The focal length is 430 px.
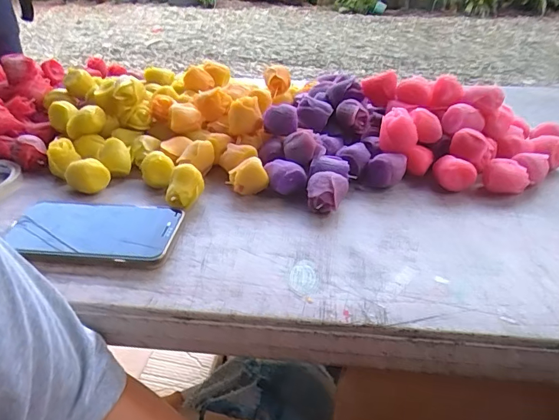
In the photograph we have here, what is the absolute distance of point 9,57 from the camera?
0.576 meters

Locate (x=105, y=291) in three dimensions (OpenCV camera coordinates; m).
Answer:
(-0.142, 0.066, 0.353)

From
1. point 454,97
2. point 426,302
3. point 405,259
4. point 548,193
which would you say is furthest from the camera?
point 454,97

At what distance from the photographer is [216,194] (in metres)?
0.465

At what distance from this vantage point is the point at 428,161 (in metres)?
0.492

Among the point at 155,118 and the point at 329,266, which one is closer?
the point at 329,266

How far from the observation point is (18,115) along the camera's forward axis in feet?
1.828

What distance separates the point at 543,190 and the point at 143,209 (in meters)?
0.424

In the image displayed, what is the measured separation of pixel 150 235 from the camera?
0.389 m

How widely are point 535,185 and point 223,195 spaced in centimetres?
33.8

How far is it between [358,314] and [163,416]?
170 mm

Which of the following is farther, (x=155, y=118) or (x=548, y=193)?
(x=155, y=118)

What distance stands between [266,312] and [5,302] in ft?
0.564

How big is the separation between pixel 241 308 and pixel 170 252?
93mm

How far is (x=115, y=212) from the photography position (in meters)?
0.417

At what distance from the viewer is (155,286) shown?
0.357 meters

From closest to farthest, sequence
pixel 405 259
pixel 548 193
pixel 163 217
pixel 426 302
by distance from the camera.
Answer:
1. pixel 426 302
2. pixel 405 259
3. pixel 163 217
4. pixel 548 193

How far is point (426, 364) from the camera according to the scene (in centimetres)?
32.8

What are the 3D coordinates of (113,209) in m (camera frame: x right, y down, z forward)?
(-0.161, 0.000, 0.421)

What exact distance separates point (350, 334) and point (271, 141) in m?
0.249

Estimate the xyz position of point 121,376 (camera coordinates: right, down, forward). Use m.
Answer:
(-0.124, 0.130, 0.340)

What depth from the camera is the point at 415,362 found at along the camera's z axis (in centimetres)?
32.9
